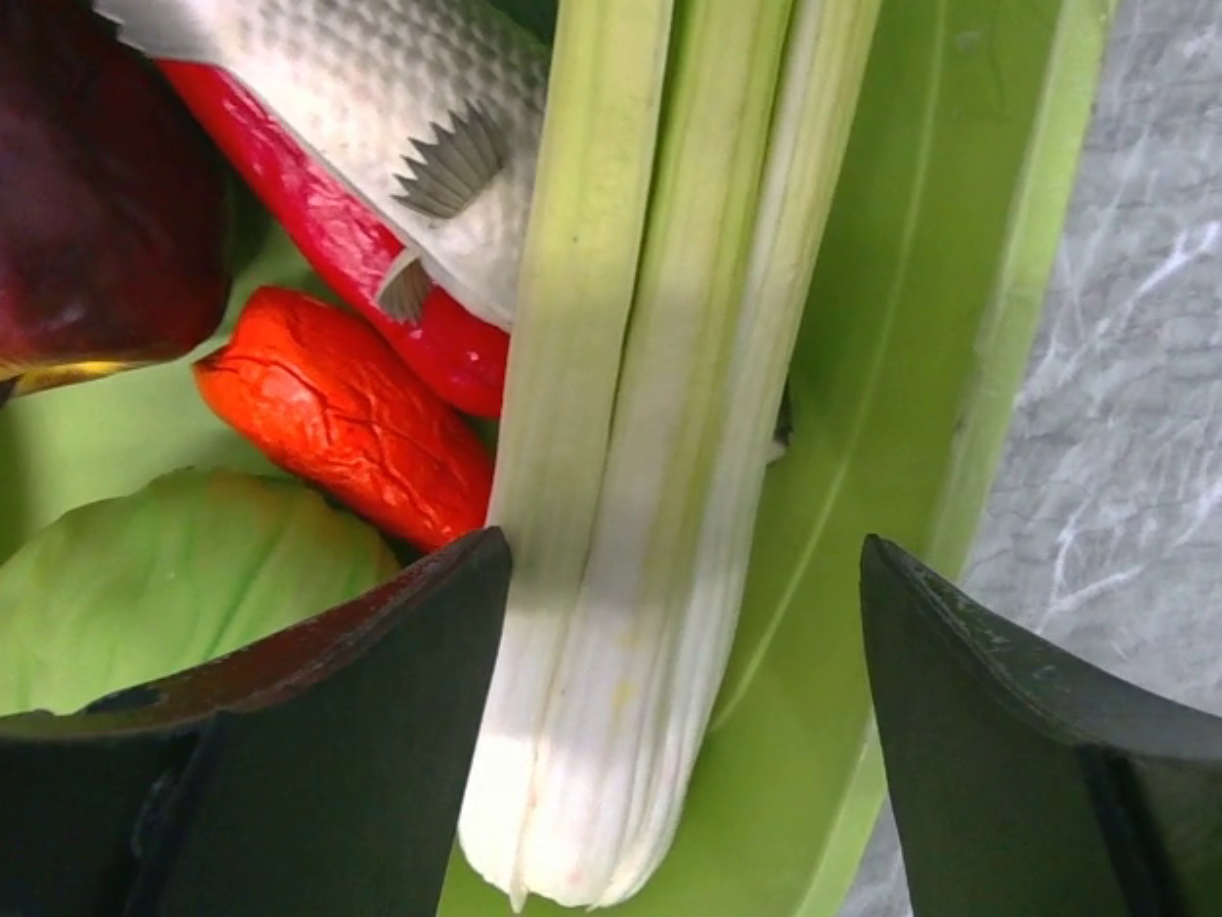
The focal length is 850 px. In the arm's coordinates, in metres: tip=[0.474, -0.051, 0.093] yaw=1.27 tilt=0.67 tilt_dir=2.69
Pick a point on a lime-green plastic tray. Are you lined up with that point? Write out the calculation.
Lime-green plastic tray: at (935, 262)
Spot straight below the gripper: (682, 550)
Gap right in the picture: about 0.048 m
Gap up in the picture: about 0.051 m
Picture right, in the arm's axes = (cos(yaw), sin(yaw)) = (cos(1.27), sin(1.27)) = (0.296, 0.955)
Picture up, in the arm's axes = (-sin(yaw), cos(yaw)) = (-0.955, 0.296)
Move = gap right * picture right + gap up * picture up = 0.048 * (0.296, 0.955) + 0.051 * (-0.955, 0.296) = (-0.034, 0.061) m
New position = tip + move = (0.474, -0.051) + (-0.034, 0.061) = (0.440, 0.010) m
Length of the move = sqrt((-0.034)^2 + 0.061^2) = 0.070 m
Lined up (within 0.02 m)? 0.070 >= 0.02, so no
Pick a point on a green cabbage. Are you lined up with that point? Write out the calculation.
Green cabbage: at (174, 569)
Spot straight below the gripper: (682, 550)
Gap right in the picture: about -0.092 m
Gap up in the picture: about -0.005 m
Picture right, in the arm's axes = (cos(yaw), sin(yaw)) = (cos(1.27), sin(1.27)) = (0.296, 0.955)
Picture up, in the arm's axes = (-sin(yaw), cos(yaw)) = (-0.955, 0.296)
Move = gap right * picture right + gap up * picture up = -0.092 * (0.296, 0.955) + (-0.005) * (-0.955, 0.296) = (-0.022, -0.089) m
New position = tip + move = (0.474, -0.051) + (-0.022, -0.089) = (0.452, -0.140) m
Length of the move = sqrt((-0.022)^2 + (-0.089)^2) = 0.092 m
Lined up (within 0.02 m)? 0.092 >= 0.02, so no
